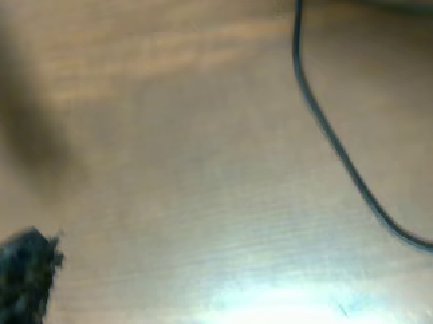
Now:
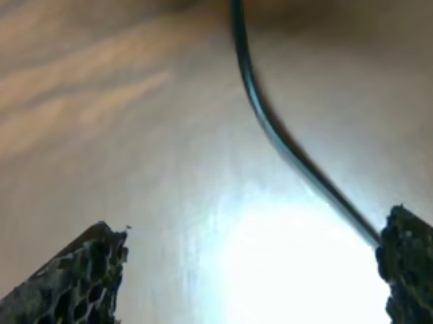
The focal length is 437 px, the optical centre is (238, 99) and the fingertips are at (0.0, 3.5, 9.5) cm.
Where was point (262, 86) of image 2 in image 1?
[302, 66]
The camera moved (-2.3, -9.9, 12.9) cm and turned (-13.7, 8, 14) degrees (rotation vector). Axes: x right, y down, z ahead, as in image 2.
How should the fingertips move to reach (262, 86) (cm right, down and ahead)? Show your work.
Same point in image 1: (302, 66)
Lens distortion: small
With the camera's turn undone = (302, 66) rotated by (13.7, -8, -14) degrees = (219, -49)
Disparity in y = -49 - 86 = -135 px
Pixels from centre = -49 - 99 = -148 px
Depth = (focal length * move down - pixels from centre * move ahead) / disparity = (437 * (-9.9) - (-148) * 12.9) / (-135) = (-4326.3 - (-1909.2)) / (-135) = -2417.1 / (-135) = 17.9 cm
Right of the camera = (x - centre x) * depth / focal length = (262 - 238) * 17.9 / 437 = 1.0 cm
Down from the camera = (y - centre y) * depth / focal length = (86 - 99) * 17.9 / 437 = -0.5 cm
From the fingertips = (right, down, depth) - fingertips = (1.0, -0.5, 17.9) - (0.0, 3.5, 9.5) = (1.0, -4.0, 8.4) cm
Between the fingers? no
